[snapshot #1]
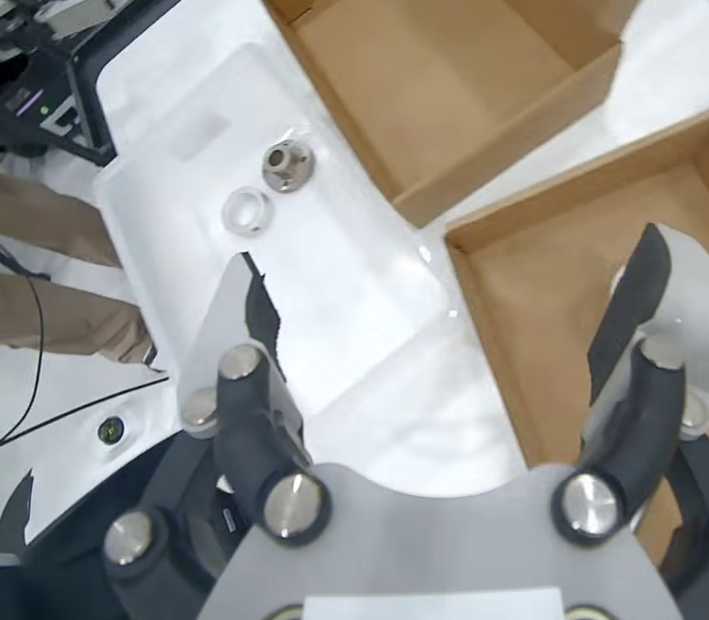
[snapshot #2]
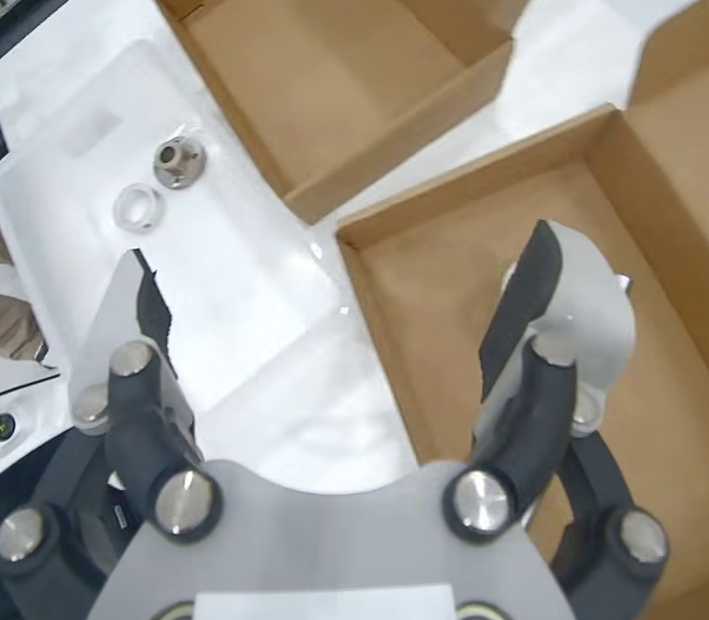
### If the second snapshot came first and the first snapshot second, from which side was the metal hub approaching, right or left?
Left

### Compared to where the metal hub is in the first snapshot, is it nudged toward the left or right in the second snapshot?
Left

